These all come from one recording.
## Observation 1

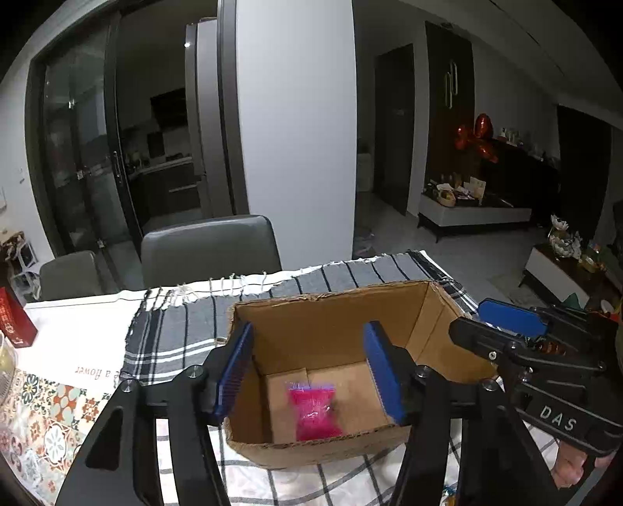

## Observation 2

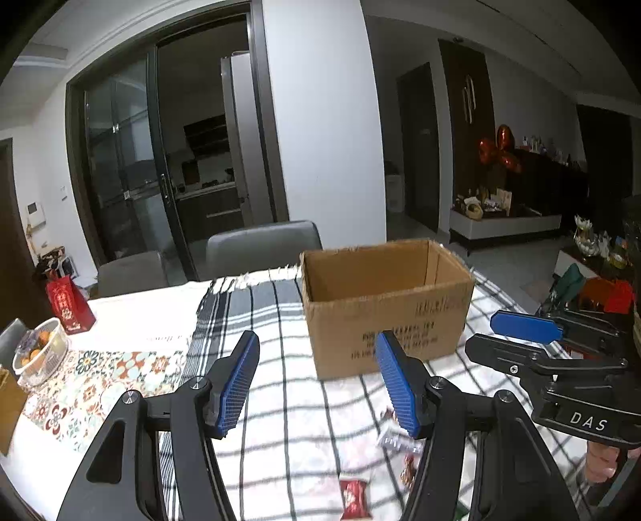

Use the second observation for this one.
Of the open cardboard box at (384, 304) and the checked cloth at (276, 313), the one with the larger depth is the checked cloth.
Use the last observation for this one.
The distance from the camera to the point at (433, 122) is 2180 millimetres.
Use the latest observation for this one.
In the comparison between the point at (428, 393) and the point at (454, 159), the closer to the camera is the point at (428, 393).
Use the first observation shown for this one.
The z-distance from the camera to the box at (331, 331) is 278 millimetres.
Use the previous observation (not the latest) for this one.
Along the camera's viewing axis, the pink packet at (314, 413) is 258 millimetres out.
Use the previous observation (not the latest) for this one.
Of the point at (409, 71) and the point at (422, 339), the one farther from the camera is the point at (409, 71).
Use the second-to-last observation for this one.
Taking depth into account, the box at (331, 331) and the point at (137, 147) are 3837 millimetres apart.
